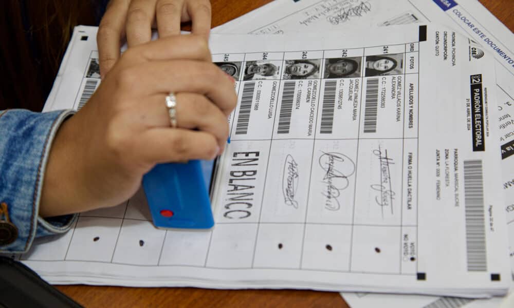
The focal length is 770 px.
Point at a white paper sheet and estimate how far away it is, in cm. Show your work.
Pixel: (316, 176)
Opposite edges: (25, 255), (496, 148)
Size in pixels = √((496 - 25)² + (255 - 148)²) = 483 px
Real size ≈ 29.2 cm
Depth = focal length × real size / size in pixels = 770 × 29.2 / 483 = 46.6 cm
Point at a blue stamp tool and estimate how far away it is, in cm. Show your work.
Pixel: (180, 194)
Opposite edges: (168, 163), (193, 228)
Size in pixels = √((193 - 168)² + (228 - 163)²) = 70 px
Real size ≈ 4.0 cm
Depth = focal length × real size / size in pixels = 770 × 4.0 / 70 = 44.0 cm
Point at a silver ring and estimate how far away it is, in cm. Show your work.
Pixel: (171, 109)
Opposite edges: (170, 92), (173, 128)
Size in pixels = √((173 - 170)² + (128 - 92)²) = 36 px
Real size ≈ 2.0 cm
Depth = focal length × real size / size in pixels = 770 × 2.0 / 36 = 42.8 cm
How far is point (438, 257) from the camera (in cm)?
43.0
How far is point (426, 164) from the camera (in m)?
0.46
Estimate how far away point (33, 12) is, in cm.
60.4
